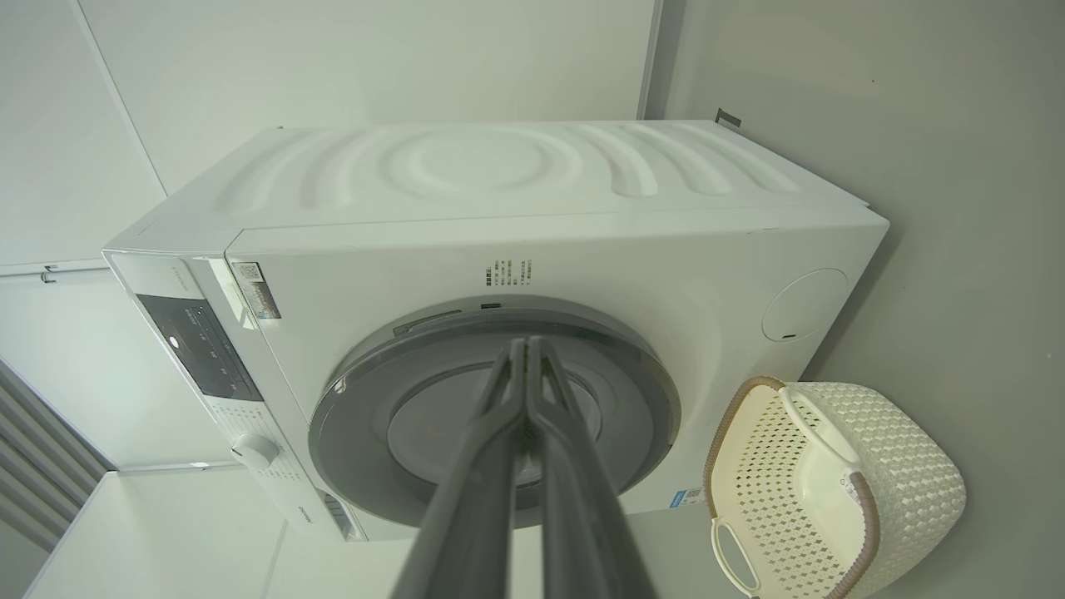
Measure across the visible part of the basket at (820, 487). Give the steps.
Real size ≈ 30.4 cm
Opposite edges: (705, 487), (963, 487)
Size in the image = 963 - 705 = 258 px
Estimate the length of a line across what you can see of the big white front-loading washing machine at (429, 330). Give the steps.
Real size ≈ 73.7 cm
Opposite edges: (159, 340), (835, 317)
Size in the image = √((835 - 159)² + (340 - 317)²) = 676 px
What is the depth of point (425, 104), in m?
0.861
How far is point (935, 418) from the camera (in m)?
0.408
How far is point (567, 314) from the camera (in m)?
0.400
